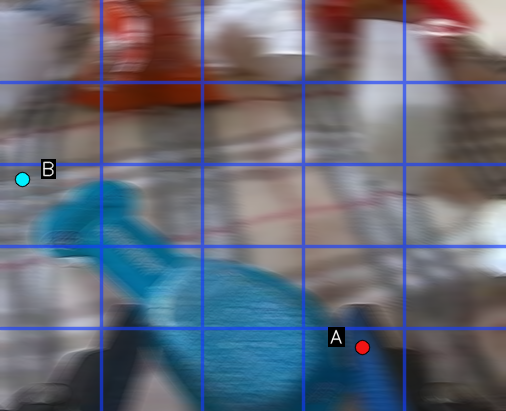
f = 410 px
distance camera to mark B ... 18.5 cm
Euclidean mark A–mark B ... 17.4 cm
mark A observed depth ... 9.7 cm
